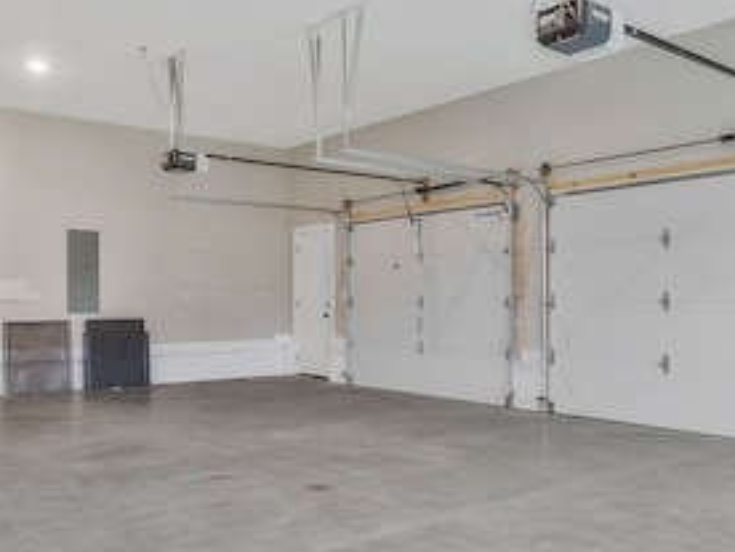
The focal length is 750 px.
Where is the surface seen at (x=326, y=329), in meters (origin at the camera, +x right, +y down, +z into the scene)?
(-0.58, 0.77, 10.61)

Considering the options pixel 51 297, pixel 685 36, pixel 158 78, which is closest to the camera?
pixel 685 36

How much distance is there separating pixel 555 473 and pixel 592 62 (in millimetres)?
4211

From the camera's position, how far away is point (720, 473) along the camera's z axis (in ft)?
15.9

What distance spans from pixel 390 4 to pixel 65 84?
396 centimetres

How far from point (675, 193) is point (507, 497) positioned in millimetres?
3615

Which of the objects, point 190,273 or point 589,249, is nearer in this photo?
point 589,249

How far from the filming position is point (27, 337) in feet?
29.7

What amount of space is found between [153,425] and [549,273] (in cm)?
412

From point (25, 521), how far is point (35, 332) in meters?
5.81

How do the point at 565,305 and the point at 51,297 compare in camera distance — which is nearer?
the point at 565,305

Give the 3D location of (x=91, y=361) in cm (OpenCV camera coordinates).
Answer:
(-344, 109, 942)

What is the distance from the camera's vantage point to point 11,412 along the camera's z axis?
7590mm

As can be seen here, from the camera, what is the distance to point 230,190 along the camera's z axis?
1084 centimetres

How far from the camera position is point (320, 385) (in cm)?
1000

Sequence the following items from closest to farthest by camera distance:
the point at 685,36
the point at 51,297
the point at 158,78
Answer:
1. the point at 685,36
2. the point at 158,78
3. the point at 51,297

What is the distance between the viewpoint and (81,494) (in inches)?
170

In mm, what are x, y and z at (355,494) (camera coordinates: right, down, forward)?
(-67, 1275, 4307)

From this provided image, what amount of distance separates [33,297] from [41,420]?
8.44 feet

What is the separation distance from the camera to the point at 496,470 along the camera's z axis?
4.92 metres

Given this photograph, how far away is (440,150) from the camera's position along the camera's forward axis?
891cm

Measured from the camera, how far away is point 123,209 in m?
9.84

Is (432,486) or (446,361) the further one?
(446,361)
